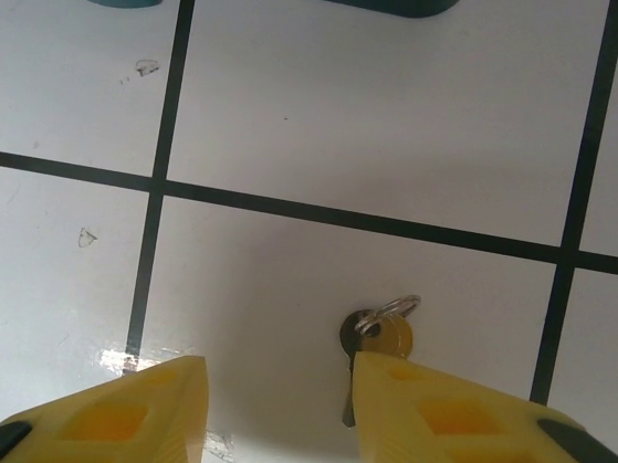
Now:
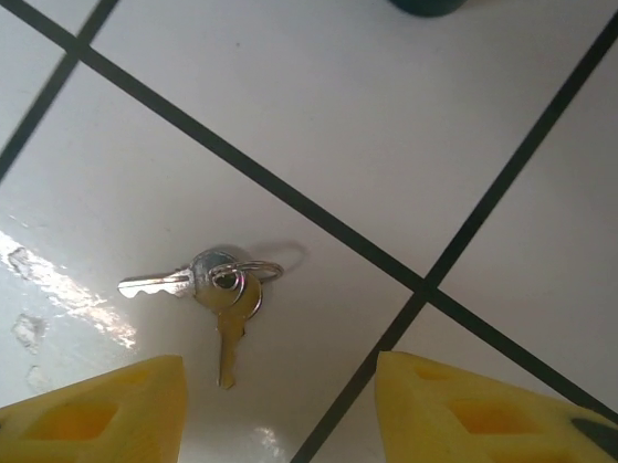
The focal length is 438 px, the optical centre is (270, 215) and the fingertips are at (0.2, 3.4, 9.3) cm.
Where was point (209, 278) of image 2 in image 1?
[359, 335]
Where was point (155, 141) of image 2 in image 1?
[254, 234]
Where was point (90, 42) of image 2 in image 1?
[165, 176]
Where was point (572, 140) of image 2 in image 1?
out of view
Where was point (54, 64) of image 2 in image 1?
[146, 208]
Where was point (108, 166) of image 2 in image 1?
[224, 272]
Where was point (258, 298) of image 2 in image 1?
[410, 333]
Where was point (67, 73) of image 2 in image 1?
[159, 210]
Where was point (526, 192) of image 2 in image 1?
out of view
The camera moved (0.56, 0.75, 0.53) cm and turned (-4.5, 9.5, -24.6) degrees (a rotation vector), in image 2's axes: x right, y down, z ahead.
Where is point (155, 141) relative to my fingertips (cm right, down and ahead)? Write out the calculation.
In image 1: (254, 234)
Lens distortion: small
Without the rotation = (254, 234) rotated by (4.5, -9.5, 24.6) degrees = (183, 176)
Shift in y = 176 − 141 = 35 px
Pixels from centre = 176 − 215 = -39 px
Depth = (focal length × move down − pixels from centre × move ahead) ÷ shift = (438 × 0.75 − (-39) × 0.53) ÷ 35 = (328.5 − (-20.67)) ÷ 35 = 349.17 ÷ 35 = 10.0 cm
Right of the camera = (x − centre x) × depth ÷ focal length = (155 − 270) × 10.0 ÷ 438 = -2.6 cm
Down from the camera = (y − centre y) × depth ÷ focal length = (141 − 215) × 10.0 ÷ 438 = -1.7 cm
From the fingertips = (right, down, depth) − fingertips = (-2.6, -1.7, 10.0) − (0.2, 3.4, 9.3) = (-2.8, -5.1, 0.7) cm
Would the fingertips close on that exact spot? no
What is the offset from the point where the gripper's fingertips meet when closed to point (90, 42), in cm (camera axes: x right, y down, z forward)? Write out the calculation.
In image 1: (165, 176)
Lens distortion: small
Without the rotation = (165, 176) rotated by (4.5, -9.5, 24.6) degrees = (120, 80)
Shift in y = 80 − 42 = 38 px
Pixels from centre = 80 − 215 = -135 px
Depth = (focal length × move down − pixels from centre × move ahead) ÷ shift = (438 × 0.75 − (-135) × 0.53) ÷ 38 = (328.5 − (-71.55)) ÷ 38 = 400.05 ÷ 38 = 10.5 cm
Right of the camera = (x − centre x) × depth ÷ focal length = (90 − 270) × 10.5 ÷ 438 = -4.3 cm
Down from the camera = (y − centre y) × depth ÷ focal length = (42 − 215) × 10.5 ÷ 438 = -4.1 cm
From the fingertips = (right, down, depth) − fingertips = (-4.3, -4.1, 10.5) − (0.2, 3.4, 9.3) = (-4.5, -7.5, 1.2) cm
Would the fingertips close on that exact spot? no
